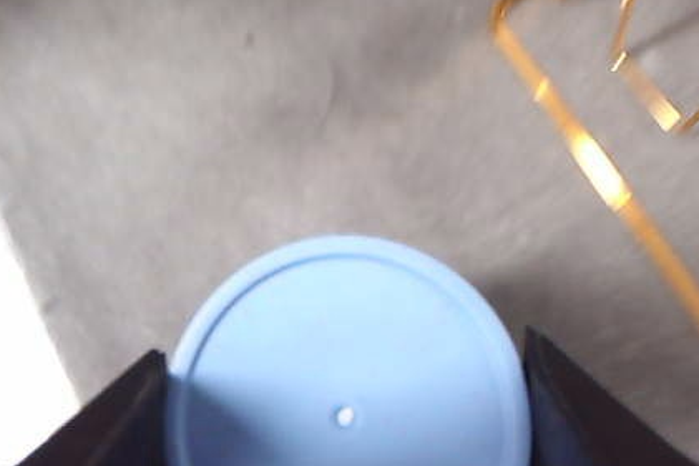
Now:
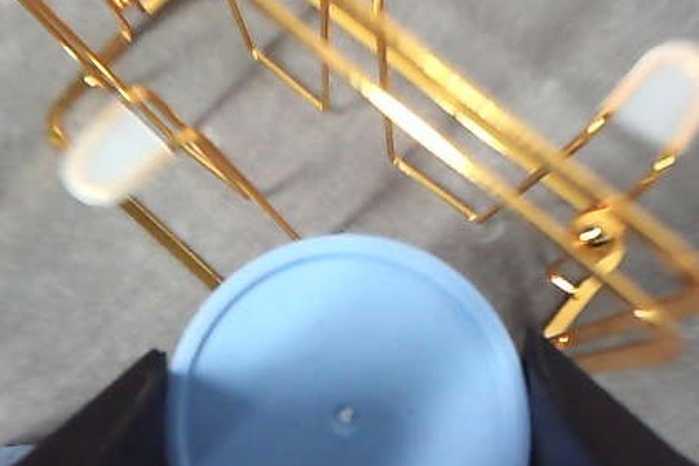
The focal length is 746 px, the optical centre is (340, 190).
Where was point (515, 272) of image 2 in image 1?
out of view
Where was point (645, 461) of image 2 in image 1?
on the gripper
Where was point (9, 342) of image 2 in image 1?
[419, 198]
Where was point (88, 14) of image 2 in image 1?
out of view
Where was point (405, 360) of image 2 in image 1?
moved
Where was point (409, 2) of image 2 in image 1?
out of view
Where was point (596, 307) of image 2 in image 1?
out of view
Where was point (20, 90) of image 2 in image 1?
out of view
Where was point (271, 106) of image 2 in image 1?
out of view
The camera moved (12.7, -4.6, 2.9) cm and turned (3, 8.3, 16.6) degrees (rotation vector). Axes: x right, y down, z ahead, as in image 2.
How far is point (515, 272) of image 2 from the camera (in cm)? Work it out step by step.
Same point in image 1: out of view, so can't triangulate
Estimated depth ≈ 30.2 cm
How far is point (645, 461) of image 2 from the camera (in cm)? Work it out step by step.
Same point in image 1: it moves with the camera, so can't triangulate
Estimated depth ≈ 8.4 cm
